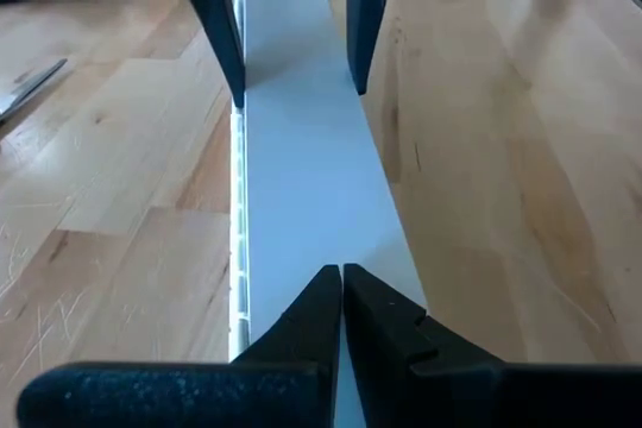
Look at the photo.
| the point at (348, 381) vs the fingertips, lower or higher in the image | lower |
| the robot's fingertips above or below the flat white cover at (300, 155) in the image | below |
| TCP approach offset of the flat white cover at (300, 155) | 0.040 metres |
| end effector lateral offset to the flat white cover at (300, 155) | 0.011 metres to the left |
